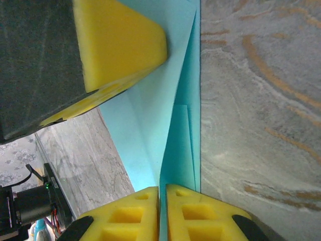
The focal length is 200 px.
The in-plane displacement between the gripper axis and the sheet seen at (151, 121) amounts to 0.6 centimetres left and 2.7 centimetres up.
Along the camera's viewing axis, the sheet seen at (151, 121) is 10.5 centimetres out.
